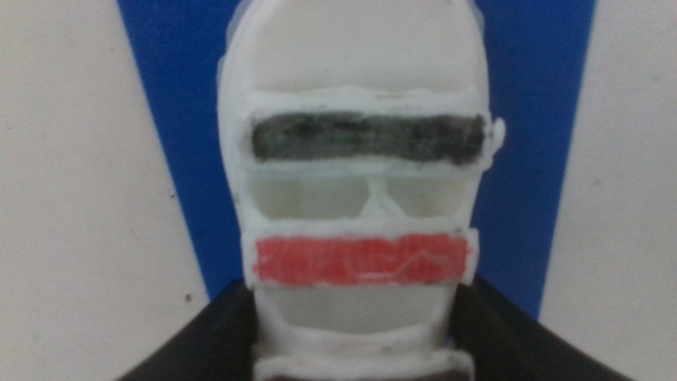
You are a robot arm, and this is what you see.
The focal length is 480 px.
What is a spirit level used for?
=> A spirit level is used to check whether a surface is level or upright.
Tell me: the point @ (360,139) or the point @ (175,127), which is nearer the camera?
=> The point @ (360,139).
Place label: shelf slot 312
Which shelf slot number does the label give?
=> The label gives shelf slot 312.
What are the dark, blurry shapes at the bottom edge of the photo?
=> They look like the fingers of the gripper.
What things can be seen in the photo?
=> A striped white object, a blue panel, a pale surface and dark gripper fingers
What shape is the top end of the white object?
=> Rounded
